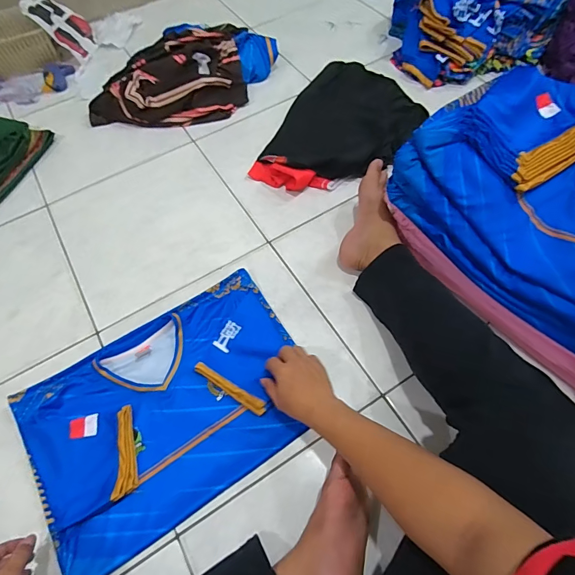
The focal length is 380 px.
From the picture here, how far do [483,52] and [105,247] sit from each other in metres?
1.15

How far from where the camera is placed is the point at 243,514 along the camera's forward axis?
59.1 centimetres

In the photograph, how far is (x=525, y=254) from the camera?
0.62 meters

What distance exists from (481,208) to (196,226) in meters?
0.59

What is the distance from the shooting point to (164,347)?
720 millimetres

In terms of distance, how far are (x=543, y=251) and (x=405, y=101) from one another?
2.056ft

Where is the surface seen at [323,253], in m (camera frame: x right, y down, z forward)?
(0.080, -0.076, 0.830)

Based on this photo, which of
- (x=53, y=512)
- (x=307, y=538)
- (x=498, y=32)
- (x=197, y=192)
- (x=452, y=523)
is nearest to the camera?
(x=452, y=523)

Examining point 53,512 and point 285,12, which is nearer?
point 53,512

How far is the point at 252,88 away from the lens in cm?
113.2

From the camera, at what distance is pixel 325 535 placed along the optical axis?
51.5cm

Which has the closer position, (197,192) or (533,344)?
(533,344)

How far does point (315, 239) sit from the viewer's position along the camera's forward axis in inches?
33.43

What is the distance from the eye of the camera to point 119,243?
33.72 inches

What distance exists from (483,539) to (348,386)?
0.34m

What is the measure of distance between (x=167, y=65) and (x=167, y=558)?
3.869 feet

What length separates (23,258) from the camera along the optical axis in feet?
2.76

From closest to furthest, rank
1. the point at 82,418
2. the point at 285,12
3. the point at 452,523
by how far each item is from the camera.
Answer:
1. the point at 452,523
2. the point at 82,418
3. the point at 285,12

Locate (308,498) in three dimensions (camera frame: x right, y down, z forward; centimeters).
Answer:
(3.2, 33.3, 59.3)

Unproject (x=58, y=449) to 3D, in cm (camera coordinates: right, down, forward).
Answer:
(-38.9, 27.5, 63.9)

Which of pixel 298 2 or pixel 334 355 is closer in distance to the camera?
pixel 334 355

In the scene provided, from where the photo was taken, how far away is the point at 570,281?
58.0 cm

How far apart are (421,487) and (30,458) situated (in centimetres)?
62.1
